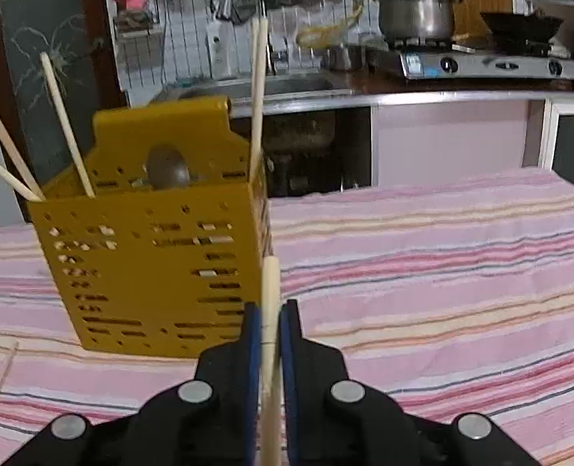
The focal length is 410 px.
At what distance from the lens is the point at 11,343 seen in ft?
0.924

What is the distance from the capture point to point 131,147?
11.18 inches

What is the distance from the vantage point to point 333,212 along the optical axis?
16.75 inches

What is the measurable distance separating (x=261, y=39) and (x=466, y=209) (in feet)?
0.930

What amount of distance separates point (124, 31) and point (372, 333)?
4.248ft

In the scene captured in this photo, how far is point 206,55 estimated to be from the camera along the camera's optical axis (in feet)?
4.548

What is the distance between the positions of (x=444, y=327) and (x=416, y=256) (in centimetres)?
9.0

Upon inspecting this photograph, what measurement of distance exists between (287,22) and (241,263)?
1.321 meters

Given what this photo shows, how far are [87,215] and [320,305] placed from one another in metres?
0.182

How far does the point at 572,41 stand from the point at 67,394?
2.110m

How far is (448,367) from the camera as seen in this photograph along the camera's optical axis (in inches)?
9.67

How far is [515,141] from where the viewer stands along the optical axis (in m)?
1.142

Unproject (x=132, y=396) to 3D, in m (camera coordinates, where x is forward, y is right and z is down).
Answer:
(0.244, -0.101, 0.110)

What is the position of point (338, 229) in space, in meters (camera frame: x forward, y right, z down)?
(0.398, 0.049, -0.003)

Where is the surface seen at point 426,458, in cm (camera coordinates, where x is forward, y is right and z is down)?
(6.4, 2.6, 4.1)

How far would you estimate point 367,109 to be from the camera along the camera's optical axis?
1007mm

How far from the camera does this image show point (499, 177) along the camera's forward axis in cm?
46.2

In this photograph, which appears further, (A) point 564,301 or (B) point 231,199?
(A) point 564,301

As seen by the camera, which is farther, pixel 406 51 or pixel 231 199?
pixel 406 51

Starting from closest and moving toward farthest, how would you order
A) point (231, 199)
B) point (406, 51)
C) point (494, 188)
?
point (231, 199), point (494, 188), point (406, 51)

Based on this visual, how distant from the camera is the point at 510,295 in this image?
0.295m

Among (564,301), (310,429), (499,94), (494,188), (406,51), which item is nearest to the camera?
(310,429)

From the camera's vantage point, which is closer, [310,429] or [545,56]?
[310,429]
